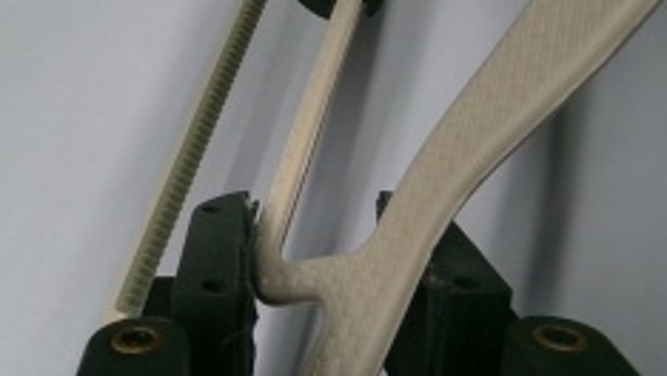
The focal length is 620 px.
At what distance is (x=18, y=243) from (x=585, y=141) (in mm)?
202

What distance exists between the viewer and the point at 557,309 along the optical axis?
5.63 inches

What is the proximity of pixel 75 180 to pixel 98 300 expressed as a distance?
60mm

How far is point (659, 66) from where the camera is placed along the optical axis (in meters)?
0.165

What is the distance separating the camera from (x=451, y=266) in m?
0.088

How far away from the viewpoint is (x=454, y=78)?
0.189m

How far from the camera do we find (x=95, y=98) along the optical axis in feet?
0.851

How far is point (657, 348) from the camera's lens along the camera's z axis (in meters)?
0.132

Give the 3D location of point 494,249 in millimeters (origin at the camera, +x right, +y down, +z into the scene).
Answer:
(39, 15, 156)

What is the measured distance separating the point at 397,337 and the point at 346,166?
96 mm

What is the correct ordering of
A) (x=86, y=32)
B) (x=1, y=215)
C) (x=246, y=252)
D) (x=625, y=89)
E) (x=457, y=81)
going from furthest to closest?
(x=86, y=32), (x=1, y=215), (x=457, y=81), (x=625, y=89), (x=246, y=252)

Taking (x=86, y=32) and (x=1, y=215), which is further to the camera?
(x=86, y=32)

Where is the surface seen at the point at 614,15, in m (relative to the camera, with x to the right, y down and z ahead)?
(0.032, -0.020, 0.077)

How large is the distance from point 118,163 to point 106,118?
0.028 meters

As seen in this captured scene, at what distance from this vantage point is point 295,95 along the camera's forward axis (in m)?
0.211

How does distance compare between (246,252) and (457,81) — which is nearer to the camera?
(246,252)

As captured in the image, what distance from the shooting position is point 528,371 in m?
0.069

